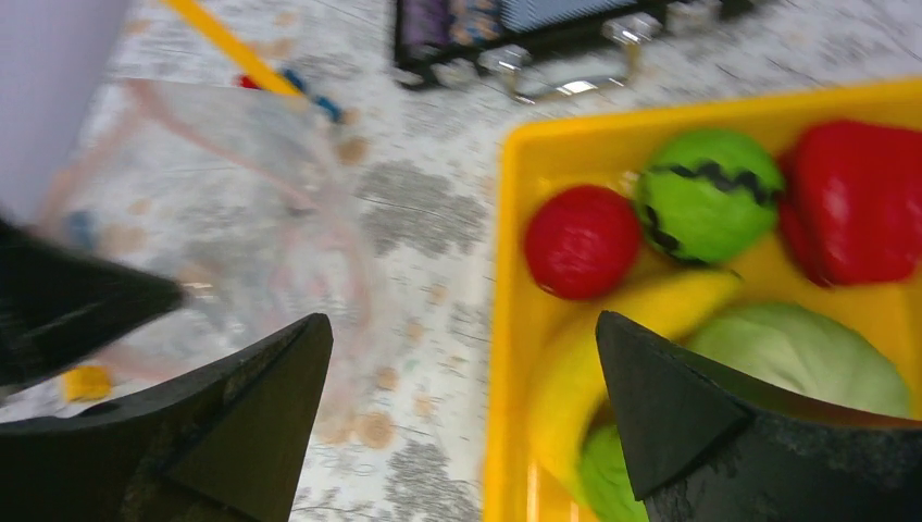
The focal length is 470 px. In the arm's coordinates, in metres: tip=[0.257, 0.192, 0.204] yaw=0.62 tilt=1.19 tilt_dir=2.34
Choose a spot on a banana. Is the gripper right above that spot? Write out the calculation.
Banana: pixel (670, 303)
Going straight down, the gripper lands at: (549, 361)
Offset right in the picture ≈ 0.070 m
Offset up in the picture ≈ 0.027 m
Picture right, in the arm's axes = (cos(yaw), sin(yaw)) = (cos(0.62), sin(0.62)) = (0.814, 0.581)
Picture up, in the arm's axes = (-sin(yaw), cos(yaw)) = (-0.581, 0.814)
Move = offset right · picture right + offset up · picture up = 0.070 · (0.814, 0.581) + 0.027 · (-0.581, 0.814) = (0.041, 0.063) m
Goal = tip + move = (0.257, 0.192) + (0.041, 0.063) = (0.298, 0.255) m
Length of the move = √(0.041² + 0.063²) = 0.075 m
Lined up (within 0.02 m)? 0.075 ≥ 0.02, so no
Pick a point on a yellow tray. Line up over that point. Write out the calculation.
Yellow tray: pixel (564, 152)
Going straight down, the gripper lands at: (549, 361)
Offset right in the picture ≈ 0.015 m
Offset up in the picture ≈ 0.144 m
Picture right, in the arm's axes = (cos(yaw), sin(yaw)) = (cos(0.62), sin(0.62)) = (0.814, 0.581)
Picture up, in the arm's axes = (-sin(yaw), cos(yaw)) = (-0.581, 0.814)
Move = offset right · picture right + offset up · picture up = 0.015 · (0.814, 0.581) + 0.144 · (-0.581, 0.814) = (-0.071, 0.126) m
Goal = tip + move = (0.257, 0.192) + (-0.071, 0.126) = (0.186, 0.318) m
Length of the move = √((-0.071)² + 0.126²) = 0.145 m
Lined up to begin with (within 0.02 m)? 0.145 ≥ 0.02, so no
